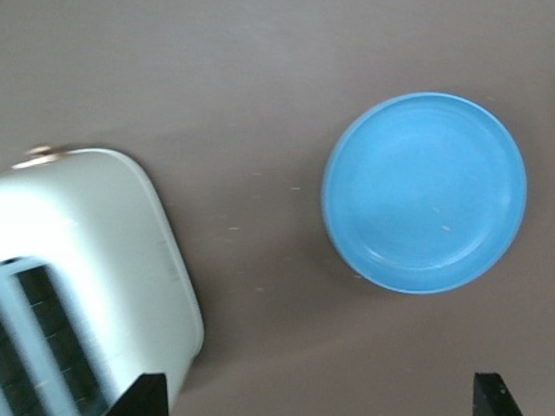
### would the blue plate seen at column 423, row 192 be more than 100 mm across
yes

